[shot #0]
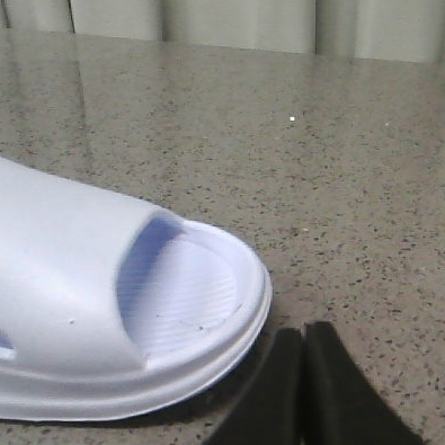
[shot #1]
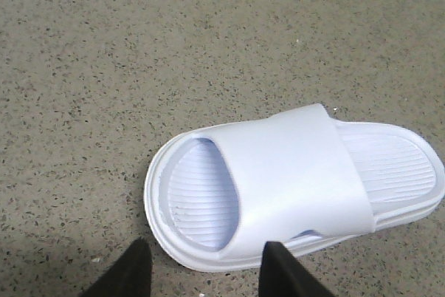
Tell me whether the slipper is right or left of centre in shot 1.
right
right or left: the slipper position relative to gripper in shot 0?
left
